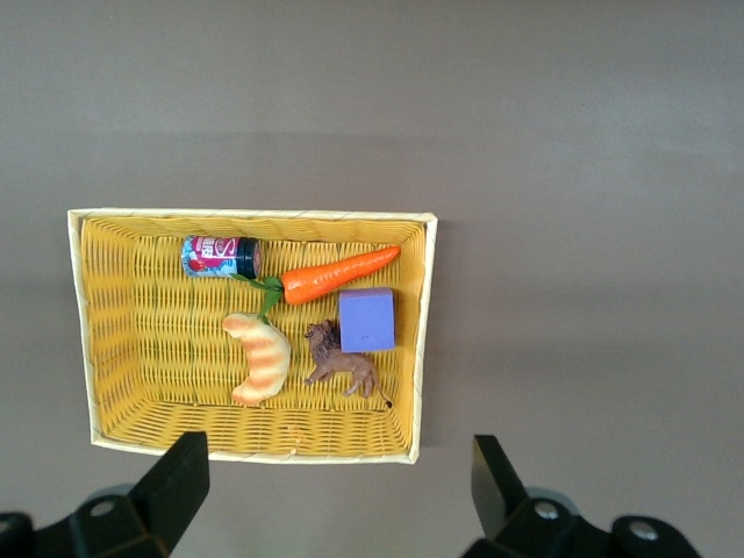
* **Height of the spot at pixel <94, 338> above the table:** 5 cm
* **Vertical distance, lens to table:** 54 cm
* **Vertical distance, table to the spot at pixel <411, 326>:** 5 cm
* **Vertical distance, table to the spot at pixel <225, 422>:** 2 cm
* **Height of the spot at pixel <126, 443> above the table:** 6 cm
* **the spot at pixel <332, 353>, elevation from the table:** 3 cm
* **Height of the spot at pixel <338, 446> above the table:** 5 cm
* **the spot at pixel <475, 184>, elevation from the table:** 0 cm
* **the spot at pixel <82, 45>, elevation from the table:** 0 cm
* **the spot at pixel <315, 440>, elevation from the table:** 4 cm
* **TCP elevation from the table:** 39 cm
